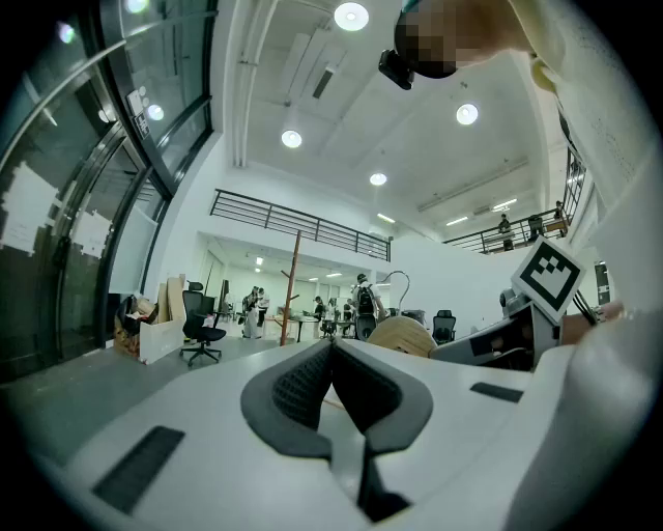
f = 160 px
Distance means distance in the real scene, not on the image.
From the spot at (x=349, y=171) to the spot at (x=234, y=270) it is 7.63 m.
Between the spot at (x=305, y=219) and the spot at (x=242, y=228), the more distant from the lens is the spot at (x=305, y=219).
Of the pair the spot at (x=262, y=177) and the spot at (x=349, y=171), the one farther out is the spot at (x=349, y=171).
